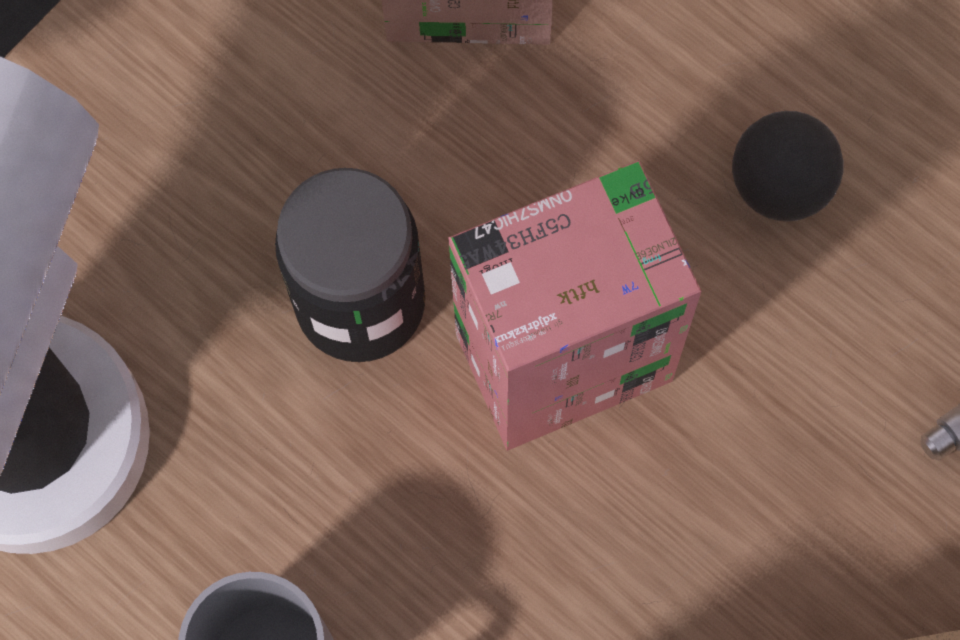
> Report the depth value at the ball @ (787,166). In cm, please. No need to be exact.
106
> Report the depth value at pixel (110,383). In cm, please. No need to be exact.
105
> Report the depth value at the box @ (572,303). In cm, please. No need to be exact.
93
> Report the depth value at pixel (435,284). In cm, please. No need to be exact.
110
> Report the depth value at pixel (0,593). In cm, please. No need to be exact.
106
